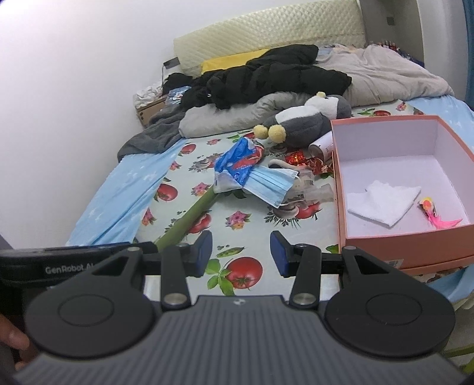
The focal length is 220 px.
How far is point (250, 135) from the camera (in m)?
0.79
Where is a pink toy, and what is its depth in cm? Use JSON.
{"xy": [427, 205], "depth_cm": 31.5}
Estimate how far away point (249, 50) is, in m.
1.78
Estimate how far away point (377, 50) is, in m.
0.98
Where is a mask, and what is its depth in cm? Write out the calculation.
Position in the image: (270, 185)
Opposite edges: (259, 198), (277, 168)
Size in the image = √((277 - 259)² + (198 - 168)²) = 35 px
True size ≈ 7.8 cm
Distance = focal length · true size / size in the image = 220 · 7.8 / 35 = 49.0 cm
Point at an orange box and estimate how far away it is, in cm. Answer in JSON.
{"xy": [417, 150], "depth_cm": 43.7}
